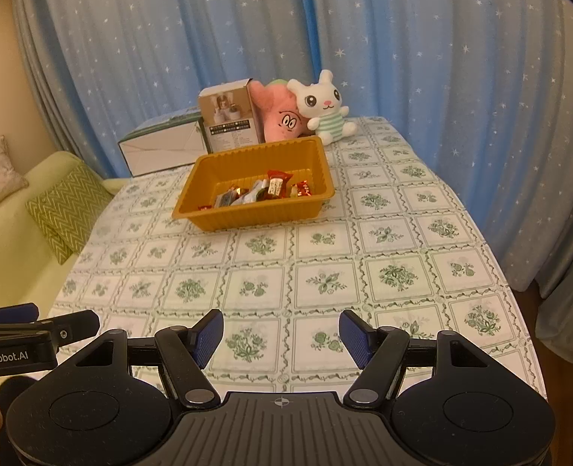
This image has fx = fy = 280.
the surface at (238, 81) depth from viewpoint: 0.668 metres
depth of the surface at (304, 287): 0.376 metres
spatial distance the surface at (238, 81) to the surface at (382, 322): 0.670 metres
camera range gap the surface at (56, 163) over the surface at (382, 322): 0.789 metres
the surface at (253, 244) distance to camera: 0.456 metres
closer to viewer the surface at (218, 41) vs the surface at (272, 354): The surface at (272, 354)
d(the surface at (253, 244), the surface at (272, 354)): 0.196 metres
